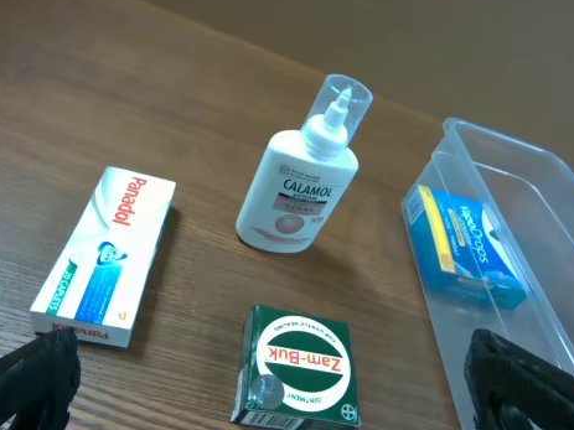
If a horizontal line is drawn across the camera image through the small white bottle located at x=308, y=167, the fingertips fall below it.
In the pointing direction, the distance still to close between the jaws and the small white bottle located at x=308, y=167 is 6.5 in.
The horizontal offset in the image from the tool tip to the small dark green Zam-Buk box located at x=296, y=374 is 0.5 in to the right.
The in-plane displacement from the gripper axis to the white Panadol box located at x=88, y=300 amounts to 3.9 in to the left and 2.6 in down.
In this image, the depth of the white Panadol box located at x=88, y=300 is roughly 8.4 in.
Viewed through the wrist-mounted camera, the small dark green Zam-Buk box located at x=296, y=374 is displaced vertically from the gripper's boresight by 4.2 in down.
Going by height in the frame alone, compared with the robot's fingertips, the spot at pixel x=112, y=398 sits lower.
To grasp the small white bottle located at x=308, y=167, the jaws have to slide right.
